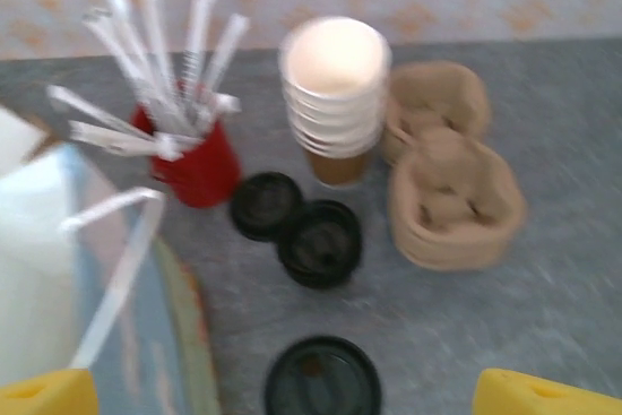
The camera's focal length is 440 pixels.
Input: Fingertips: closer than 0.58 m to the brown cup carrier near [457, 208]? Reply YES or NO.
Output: YES.
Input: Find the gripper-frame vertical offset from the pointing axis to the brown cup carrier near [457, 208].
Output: Down by 0.103 m.
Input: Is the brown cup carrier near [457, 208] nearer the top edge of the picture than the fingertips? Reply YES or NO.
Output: YES.
